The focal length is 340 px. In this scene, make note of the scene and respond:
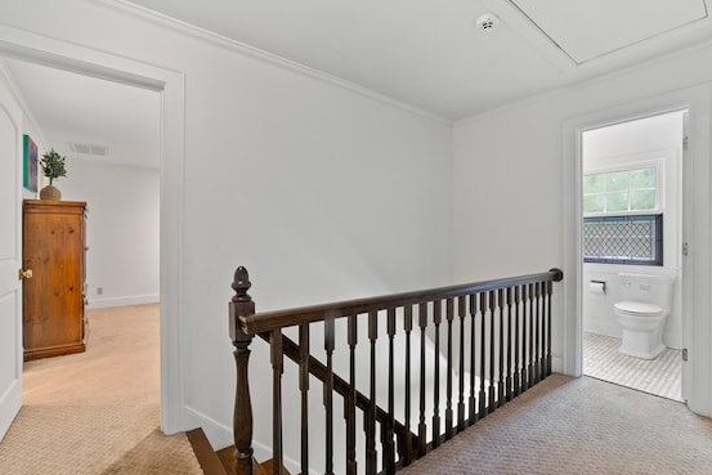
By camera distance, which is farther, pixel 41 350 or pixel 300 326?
pixel 41 350

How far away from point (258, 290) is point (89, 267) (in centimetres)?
460

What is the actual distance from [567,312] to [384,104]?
230 cm

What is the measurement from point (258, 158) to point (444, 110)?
1.97m

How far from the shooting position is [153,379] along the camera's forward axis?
8.45 ft

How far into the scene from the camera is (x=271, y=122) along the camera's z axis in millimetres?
2258

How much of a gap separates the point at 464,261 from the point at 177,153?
9.20 feet

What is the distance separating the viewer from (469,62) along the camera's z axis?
2.38 m

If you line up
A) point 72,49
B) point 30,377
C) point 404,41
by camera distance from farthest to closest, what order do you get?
point 30,377 > point 404,41 > point 72,49

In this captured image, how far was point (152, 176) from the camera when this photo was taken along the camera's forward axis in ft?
18.8

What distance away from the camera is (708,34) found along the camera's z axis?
210 centimetres

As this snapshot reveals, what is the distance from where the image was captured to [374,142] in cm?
292

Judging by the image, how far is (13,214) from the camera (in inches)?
77.0

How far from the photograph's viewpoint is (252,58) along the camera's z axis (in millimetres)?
2154

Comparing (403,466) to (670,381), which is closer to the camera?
(403,466)

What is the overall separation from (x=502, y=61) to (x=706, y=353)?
2259 millimetres

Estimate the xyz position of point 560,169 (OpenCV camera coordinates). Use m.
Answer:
(1.67, -0.57, 2.86)

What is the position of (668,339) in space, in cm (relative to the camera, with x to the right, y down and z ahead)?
(320, 104, 367)

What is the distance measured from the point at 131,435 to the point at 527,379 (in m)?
2.61

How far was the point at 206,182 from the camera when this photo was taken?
1.97 m

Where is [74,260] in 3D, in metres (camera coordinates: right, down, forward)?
(-2.65, 0.21, 3.07)

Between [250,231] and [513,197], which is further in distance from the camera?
[513,197]

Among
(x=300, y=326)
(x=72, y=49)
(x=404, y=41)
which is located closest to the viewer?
(x=300, y=326)
